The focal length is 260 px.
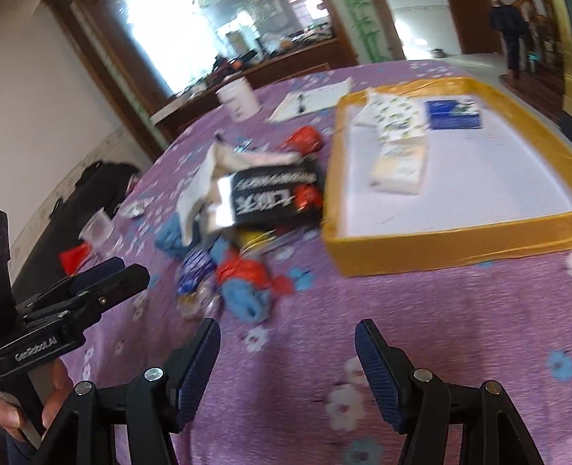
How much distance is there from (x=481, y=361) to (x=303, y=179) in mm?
195

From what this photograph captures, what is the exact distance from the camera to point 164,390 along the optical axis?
0.064 meters

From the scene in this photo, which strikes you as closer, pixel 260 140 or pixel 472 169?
pixel 472 169

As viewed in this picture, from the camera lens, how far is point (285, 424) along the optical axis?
121 millimetres

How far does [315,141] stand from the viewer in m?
0.332

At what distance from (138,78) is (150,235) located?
5.089 feet

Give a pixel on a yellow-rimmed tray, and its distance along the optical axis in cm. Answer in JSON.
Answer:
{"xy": [472, 242], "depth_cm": 12.6}

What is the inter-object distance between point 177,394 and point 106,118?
2162mm

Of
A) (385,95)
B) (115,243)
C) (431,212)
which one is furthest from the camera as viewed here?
(115,243)

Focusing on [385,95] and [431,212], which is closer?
[431,212]

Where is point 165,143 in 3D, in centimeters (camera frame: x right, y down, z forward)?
(-88.0, -66.5, 167.9)

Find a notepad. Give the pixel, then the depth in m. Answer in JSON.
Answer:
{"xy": [311, 97], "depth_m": 0.546}

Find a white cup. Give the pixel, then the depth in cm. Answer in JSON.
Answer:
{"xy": [237, 97], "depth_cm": 59.6}

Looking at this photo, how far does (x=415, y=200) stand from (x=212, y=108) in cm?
139.7

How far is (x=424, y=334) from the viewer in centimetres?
12.8

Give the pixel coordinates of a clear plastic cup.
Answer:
[98,230]

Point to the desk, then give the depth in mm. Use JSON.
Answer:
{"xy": [445, 321], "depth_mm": 127}

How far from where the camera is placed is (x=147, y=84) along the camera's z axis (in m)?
1.350

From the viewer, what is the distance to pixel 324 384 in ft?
0.436

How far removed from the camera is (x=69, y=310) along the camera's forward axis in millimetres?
95

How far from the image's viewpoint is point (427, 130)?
274 millimetres

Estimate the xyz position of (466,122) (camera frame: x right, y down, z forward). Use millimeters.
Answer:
(220, -141, 240)
